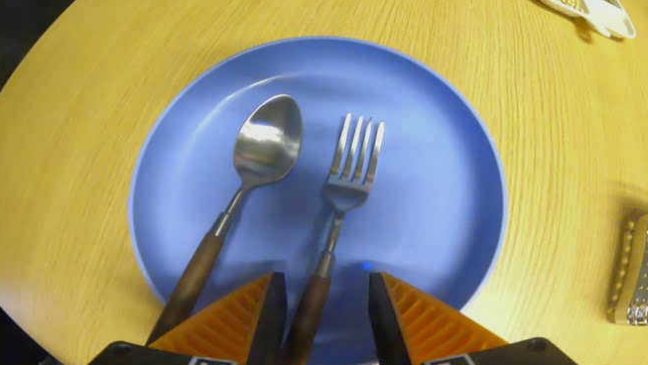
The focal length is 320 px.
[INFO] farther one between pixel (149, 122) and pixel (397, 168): pixel (149, 122)
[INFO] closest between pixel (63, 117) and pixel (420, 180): pixel (420, 180)
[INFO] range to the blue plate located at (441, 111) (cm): 18.8
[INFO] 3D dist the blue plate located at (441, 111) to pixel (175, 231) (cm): 18.6
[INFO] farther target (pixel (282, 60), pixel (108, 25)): pixel (108, 25)
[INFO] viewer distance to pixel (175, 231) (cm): 18.5
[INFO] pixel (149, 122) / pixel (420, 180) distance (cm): 20.7
